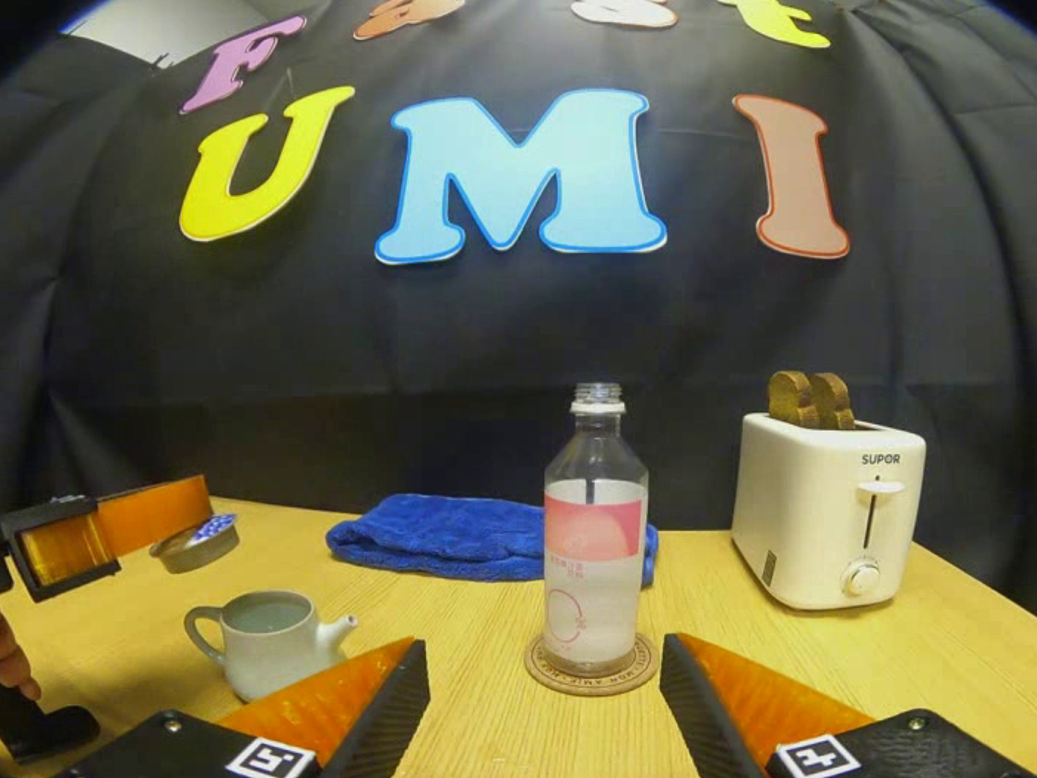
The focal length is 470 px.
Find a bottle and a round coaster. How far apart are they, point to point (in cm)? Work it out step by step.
Bottle: at (595, 474), depth ≈ 22.6 cm
Round coaster: at (608, 685), depth ≈ 23.6 cm
Difference in the image plane ≈ 14.2 cm
Depth difference = 23.6 − 22.6 = 1.0 cm
Total distance = √(difference in the image plane² + depth difference²) = √(14.2² + 1.0²) = 14.2 cm
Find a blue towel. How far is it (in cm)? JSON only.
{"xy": [425, 533], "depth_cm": 41.9}
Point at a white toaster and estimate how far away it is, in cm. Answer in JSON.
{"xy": [826, 478], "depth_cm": 28.2}
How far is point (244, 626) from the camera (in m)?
0.201
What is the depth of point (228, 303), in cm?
52.5
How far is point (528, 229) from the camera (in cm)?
48.1
